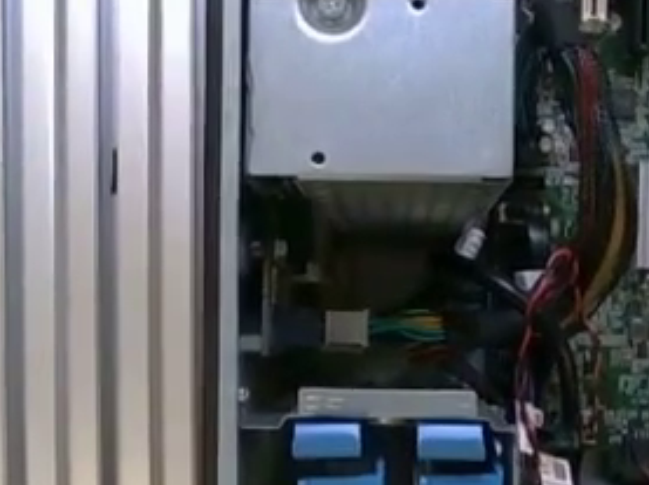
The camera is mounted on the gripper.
Query: Quick one: depth of the spot at 207,479? Round it.
Result: About 0.37 m.
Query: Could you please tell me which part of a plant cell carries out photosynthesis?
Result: The chloroplast
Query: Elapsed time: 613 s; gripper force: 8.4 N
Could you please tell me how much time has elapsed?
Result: The elapsed time is 613 s.
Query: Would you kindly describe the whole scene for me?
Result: The photo looks down into an open computer case, with a large silvery box at the top and bundles of coloured cables running down the right over a green circuit board. Bright blue parts sit near the bottom, and a ribbed, pale metallic surface fills the left side.
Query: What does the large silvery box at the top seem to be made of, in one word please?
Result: Metal
Query: From the camera, how far is the spot at 8,361? Round it.
Result: 0.38 m from the camera.
Query: Checking: how far is the grey power-supply box at pixel 380,48 from my camera right now? Round it.
Result: Roughly 0.22 m from the viewpoint.
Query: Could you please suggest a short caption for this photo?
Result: The inside of an open computer case beside a ribbed, pale metallic surface.
